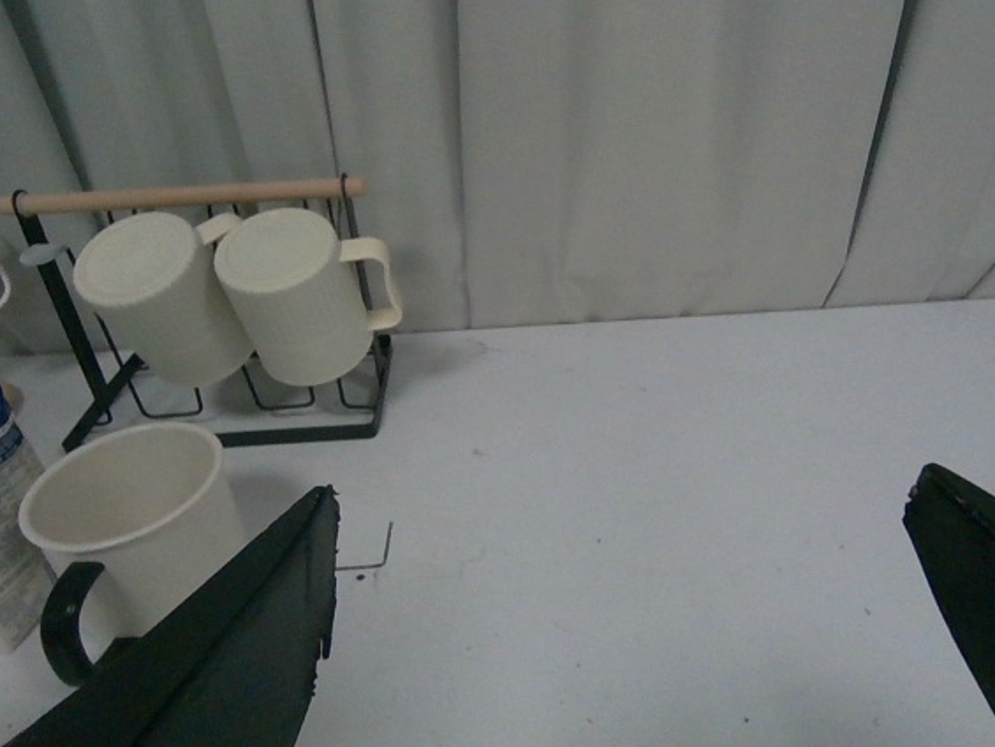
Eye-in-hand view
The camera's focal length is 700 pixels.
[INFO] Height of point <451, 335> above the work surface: 0.0in.
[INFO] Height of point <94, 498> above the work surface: 2.5in.
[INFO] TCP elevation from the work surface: 10.3in.
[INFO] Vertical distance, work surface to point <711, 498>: 0.0in.
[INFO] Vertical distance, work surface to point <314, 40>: 10.4in.
